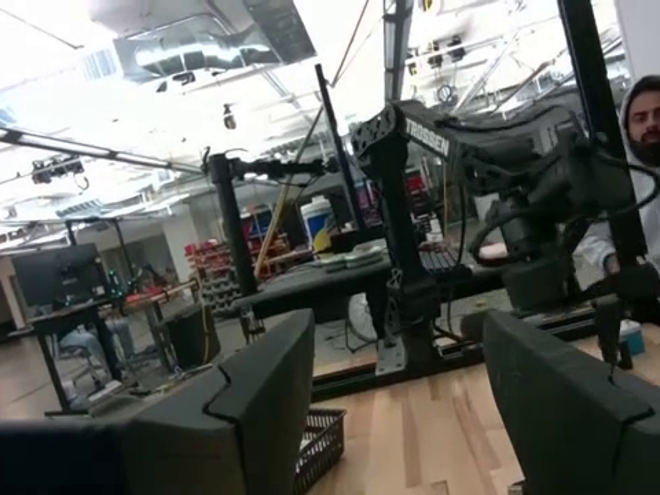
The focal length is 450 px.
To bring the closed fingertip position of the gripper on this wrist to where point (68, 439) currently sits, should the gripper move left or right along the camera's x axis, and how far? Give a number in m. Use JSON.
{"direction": "left", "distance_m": 0.038}

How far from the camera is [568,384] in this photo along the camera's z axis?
6.7 cm

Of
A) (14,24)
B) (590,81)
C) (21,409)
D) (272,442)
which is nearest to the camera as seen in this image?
(272,442)

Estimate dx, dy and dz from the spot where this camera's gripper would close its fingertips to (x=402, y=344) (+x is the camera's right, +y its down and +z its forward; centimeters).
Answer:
(12.0, 16.4, 72.6)

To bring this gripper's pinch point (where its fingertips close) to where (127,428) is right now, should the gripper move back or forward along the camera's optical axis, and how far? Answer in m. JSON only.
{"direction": "back", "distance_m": 0.072}

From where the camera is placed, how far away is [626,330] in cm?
60.1

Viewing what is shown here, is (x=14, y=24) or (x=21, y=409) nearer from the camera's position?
(x=14, y=24)

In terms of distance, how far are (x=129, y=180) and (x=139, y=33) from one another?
63.83 inches

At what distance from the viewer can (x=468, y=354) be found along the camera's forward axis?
72.8 cm

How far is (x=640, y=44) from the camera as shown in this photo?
251.0 centimetres

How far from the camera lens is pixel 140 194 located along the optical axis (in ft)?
14.15

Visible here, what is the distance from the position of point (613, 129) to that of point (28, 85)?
3.54 m

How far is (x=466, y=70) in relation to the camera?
13.531 feet

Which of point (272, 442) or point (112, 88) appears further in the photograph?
point (112, 88)

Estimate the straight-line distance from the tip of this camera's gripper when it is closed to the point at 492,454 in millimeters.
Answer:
464

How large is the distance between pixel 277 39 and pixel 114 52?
1.05m

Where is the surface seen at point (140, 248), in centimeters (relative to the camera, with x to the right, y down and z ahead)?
(-176.0, 0.9, 427.9)

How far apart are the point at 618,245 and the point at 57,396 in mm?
3974

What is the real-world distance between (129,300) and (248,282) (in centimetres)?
292.7

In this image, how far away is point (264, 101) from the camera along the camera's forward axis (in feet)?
13.63

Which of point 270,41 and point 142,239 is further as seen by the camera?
point 142,239

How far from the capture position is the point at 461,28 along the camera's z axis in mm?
4002

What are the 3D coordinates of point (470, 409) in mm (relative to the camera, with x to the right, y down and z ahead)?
(195, 223, 598)

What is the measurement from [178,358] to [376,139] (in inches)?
131.55

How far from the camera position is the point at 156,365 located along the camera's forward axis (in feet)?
12.22

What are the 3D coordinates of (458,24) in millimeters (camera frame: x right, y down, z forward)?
(1177, -2040, 3991)

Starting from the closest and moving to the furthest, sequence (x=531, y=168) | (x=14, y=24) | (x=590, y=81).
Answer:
(x=531, y=168) → (x=590, y=81) → (x=14, y=24)
